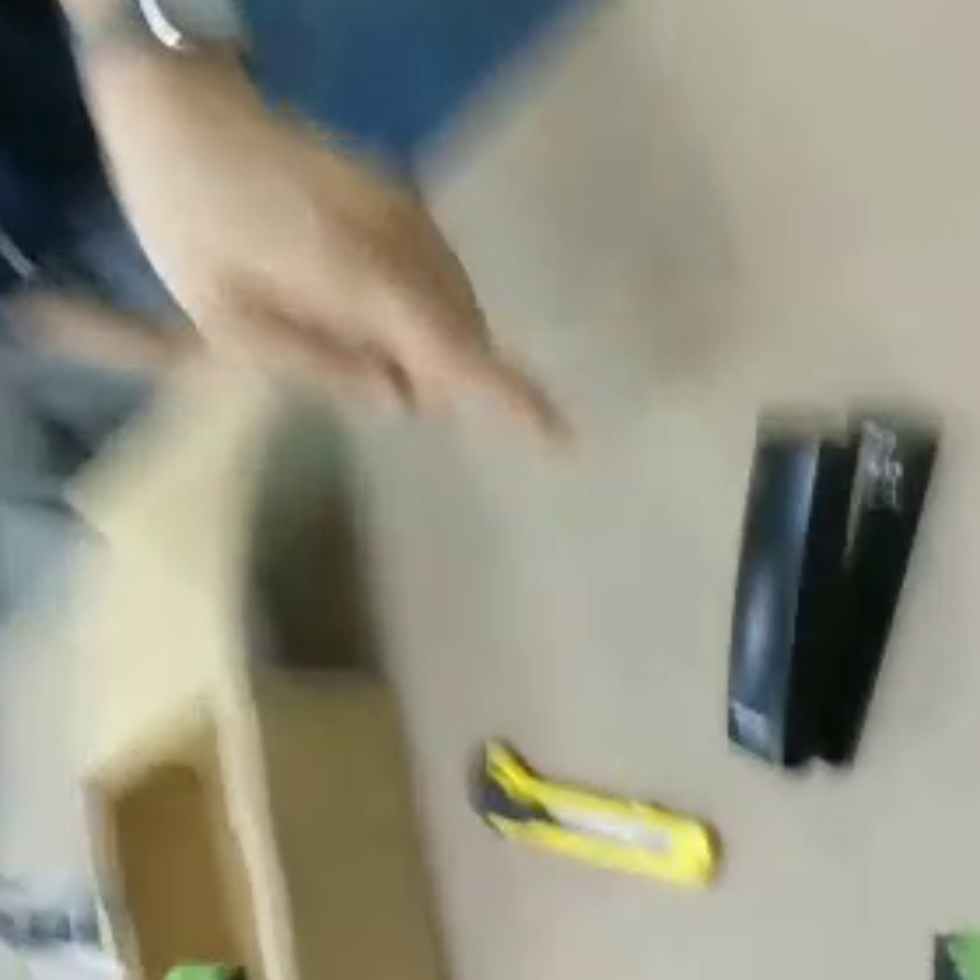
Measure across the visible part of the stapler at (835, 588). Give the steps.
Physical size ≈ 5.2 cm
Opposite edges: (737, 572), (896, 599)
Apparent size = sqrt((896 - 737)^2 + (599 - 572)^2) = 161 px
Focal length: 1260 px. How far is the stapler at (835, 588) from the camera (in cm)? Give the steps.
Distance = focal length * physical size / apparent size = 1260 * 5.2 / 161 = 40.7 cm
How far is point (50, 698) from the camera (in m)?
1.069
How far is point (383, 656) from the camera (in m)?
0.638
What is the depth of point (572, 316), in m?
0.523
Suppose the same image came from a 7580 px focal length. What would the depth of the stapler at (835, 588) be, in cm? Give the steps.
Distance = focal length * physical size / apparent size = 7580 * 5.2 / 161 = 244.8 cm
